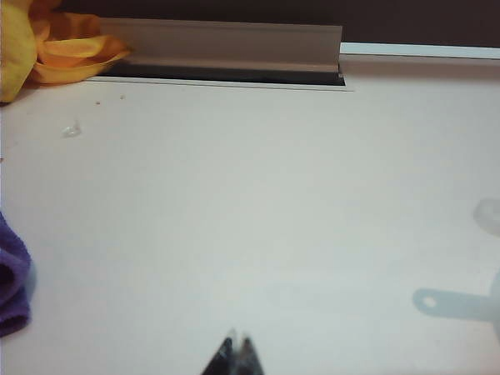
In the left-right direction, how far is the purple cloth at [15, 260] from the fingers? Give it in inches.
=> My estimate is 5.8 inches left.
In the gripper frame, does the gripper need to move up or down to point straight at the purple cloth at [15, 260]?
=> Go down.
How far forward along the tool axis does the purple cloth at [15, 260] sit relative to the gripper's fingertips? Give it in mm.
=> 116 millimeters in the pointing direction.
